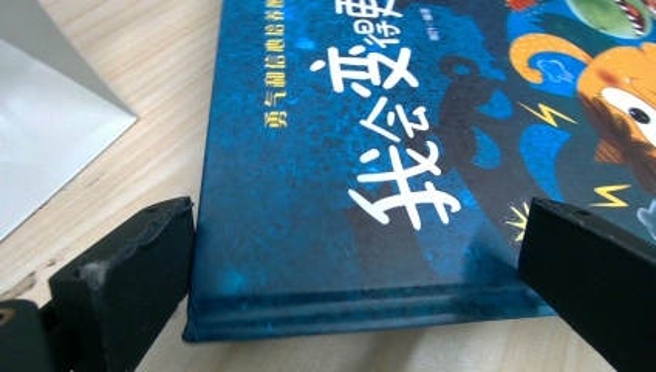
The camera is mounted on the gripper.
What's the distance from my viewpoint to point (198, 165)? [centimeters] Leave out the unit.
14.9
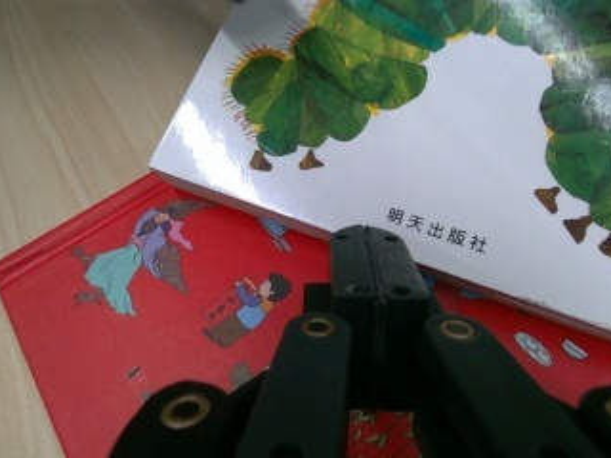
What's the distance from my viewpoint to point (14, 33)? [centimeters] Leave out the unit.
20.4
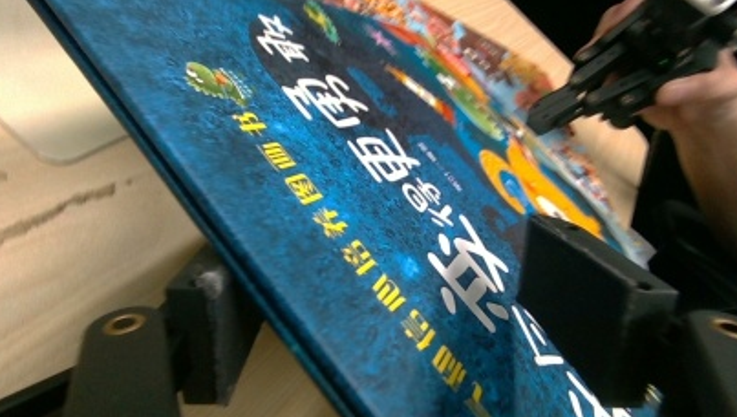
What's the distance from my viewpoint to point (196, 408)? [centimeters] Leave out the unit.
14.6
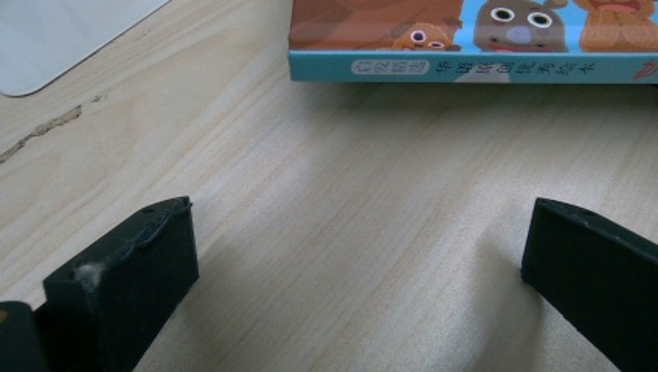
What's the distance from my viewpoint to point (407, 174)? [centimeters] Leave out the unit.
11.1
